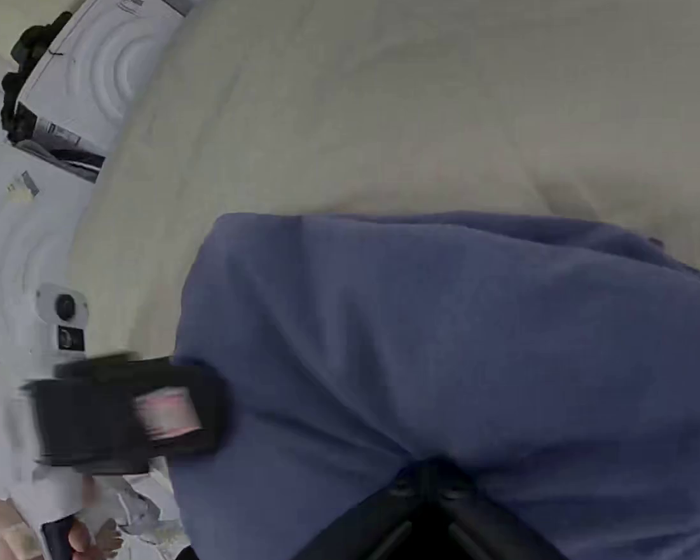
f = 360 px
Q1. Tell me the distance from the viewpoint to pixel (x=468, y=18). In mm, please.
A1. 165

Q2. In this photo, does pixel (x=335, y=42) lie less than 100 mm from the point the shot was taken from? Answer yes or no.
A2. no

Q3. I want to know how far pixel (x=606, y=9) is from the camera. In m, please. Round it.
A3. 0.12

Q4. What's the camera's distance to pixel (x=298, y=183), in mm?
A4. 208

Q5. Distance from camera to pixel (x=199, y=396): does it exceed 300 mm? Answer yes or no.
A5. no

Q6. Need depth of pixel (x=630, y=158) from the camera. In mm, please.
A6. 100

